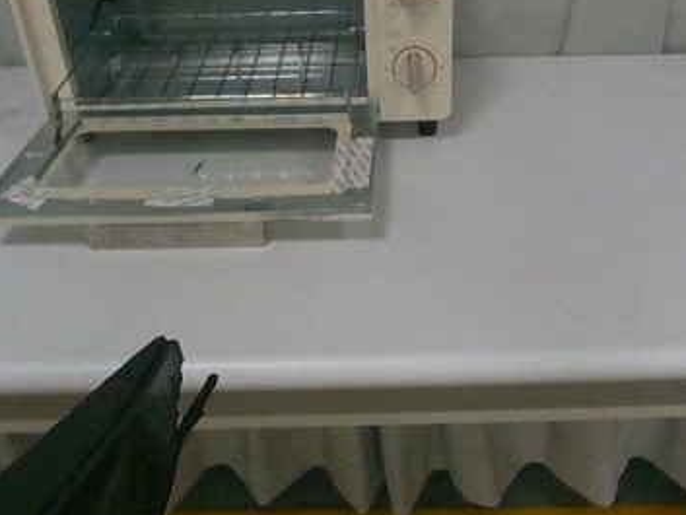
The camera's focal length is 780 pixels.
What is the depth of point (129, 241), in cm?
55.2
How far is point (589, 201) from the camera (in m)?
0.61
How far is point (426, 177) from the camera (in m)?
0.64
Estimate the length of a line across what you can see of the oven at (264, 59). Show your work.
True size ≈ 35.1 cm
Edge pixels: (28, 59), (451, 59)
Size in pixels = 451 - 28 = 423 px
